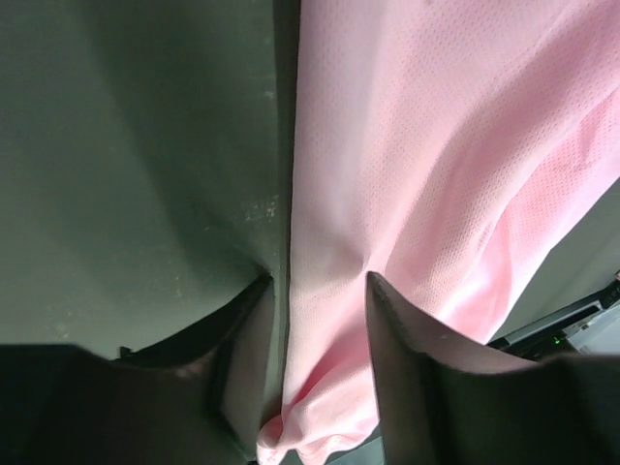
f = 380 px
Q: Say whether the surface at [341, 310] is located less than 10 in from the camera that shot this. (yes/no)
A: yes
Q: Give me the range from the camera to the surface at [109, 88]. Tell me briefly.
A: Maybe 3.0 in.
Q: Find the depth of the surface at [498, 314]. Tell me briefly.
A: 8.7 in, roughly.
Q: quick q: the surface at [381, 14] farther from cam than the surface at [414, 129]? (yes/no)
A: no
